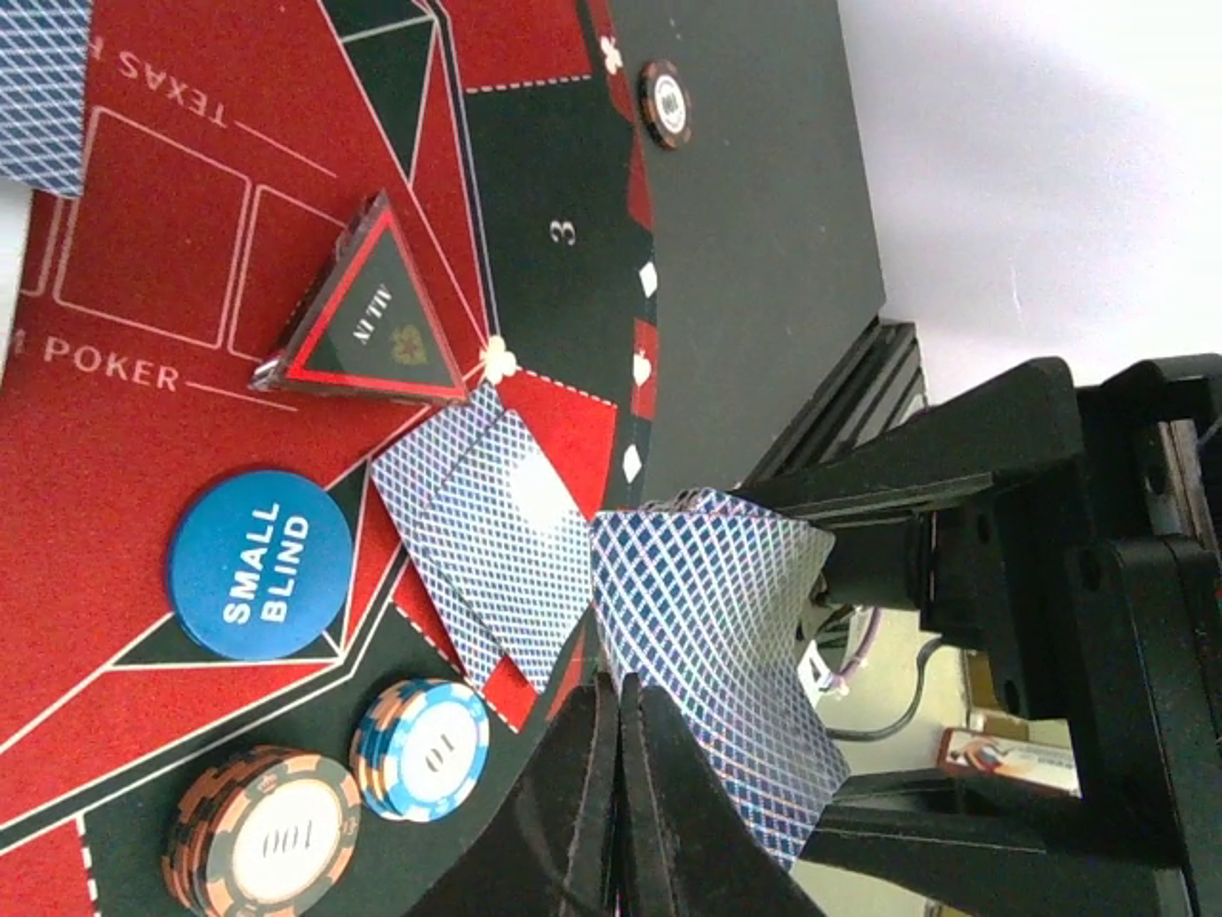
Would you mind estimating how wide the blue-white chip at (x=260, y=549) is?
47 millimeters wide.
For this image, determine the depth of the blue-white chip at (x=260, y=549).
Roughly 189 millimeters.
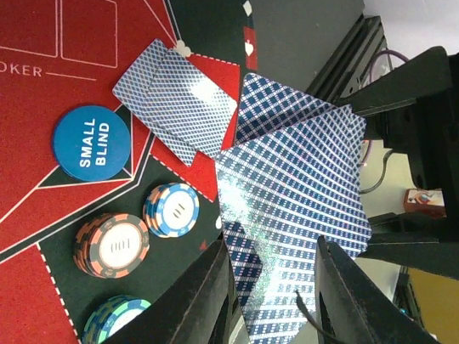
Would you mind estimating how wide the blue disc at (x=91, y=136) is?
47 millimeters wide.
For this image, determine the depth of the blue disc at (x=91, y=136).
Roughly 210 millimeters.
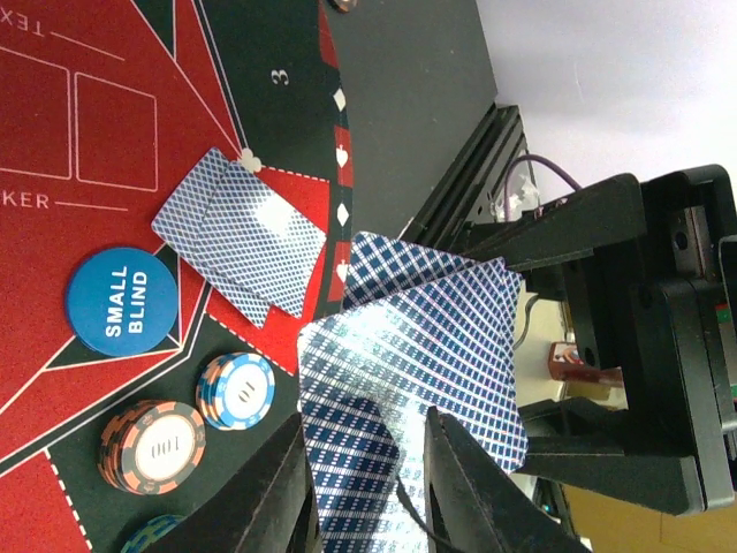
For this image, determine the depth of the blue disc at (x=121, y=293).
Roughly 197 millimeters.
